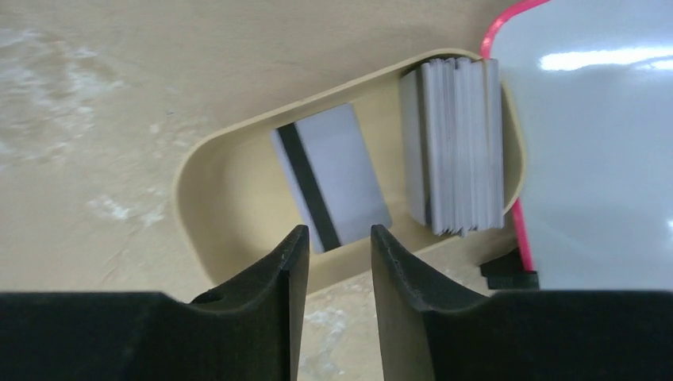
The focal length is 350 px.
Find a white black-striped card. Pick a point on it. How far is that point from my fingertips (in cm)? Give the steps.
Where the fingertips would meet: pixel (339, 231), depth ≈ 15.0 cm
White black-striped card: pixel (318, 143), depth ≈ 21.6 cm
Forward = object depth - fingertip depth = 21.6 - 15.0 = 6.6 cm
Right of the fingertips ≈ -1.4 cm
Down from the fingertips ≈ -4.8 cm
Total distance = √(forward² + right² + down²) = √(6.6² + (-1.4)² + (-4.8)²) = 8.3 cm
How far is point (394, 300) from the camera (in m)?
0.093
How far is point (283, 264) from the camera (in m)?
0.098
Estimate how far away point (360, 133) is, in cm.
21.7
